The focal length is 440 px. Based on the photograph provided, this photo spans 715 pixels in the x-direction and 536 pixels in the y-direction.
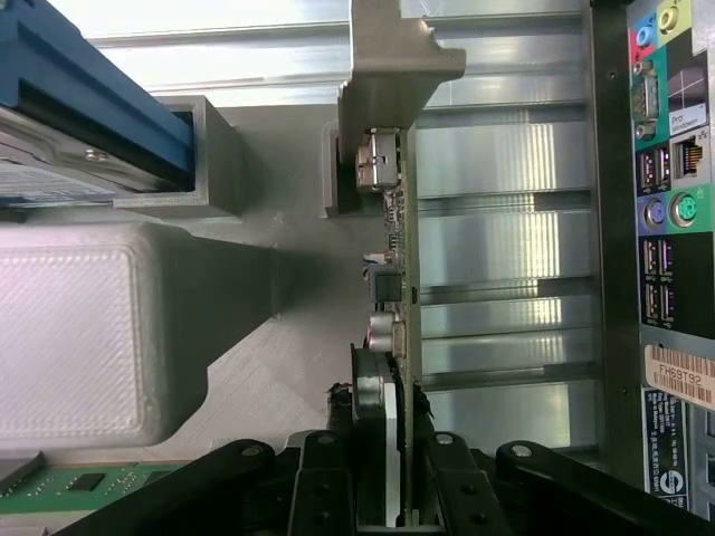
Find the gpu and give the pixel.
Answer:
(394, 223)

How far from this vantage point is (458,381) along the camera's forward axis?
20.2 centimetres

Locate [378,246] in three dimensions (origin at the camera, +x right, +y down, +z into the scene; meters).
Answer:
(0.009, -0.012, 0.193)

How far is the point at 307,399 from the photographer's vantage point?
196 millimetres

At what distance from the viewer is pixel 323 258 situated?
193 mm

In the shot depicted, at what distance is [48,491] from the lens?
17.4 centimetres

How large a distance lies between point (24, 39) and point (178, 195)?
0.08m

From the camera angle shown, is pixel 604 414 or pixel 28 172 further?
pixel 604 414

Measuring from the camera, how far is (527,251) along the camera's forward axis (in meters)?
0.20

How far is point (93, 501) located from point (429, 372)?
0.15 metres

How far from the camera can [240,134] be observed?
19.0 cm

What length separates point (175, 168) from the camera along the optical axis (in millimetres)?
141

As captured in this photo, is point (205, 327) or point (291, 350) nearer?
point (205, 327)

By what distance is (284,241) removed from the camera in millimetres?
192

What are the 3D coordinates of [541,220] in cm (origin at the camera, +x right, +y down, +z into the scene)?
(8.4, -2.4, 19.9)

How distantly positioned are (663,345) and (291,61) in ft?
0.64

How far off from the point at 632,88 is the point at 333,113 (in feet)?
0.40

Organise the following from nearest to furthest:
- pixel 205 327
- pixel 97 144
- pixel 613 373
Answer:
1. pixel 205 327
2. pixel 97 144
3. pixel 613 373
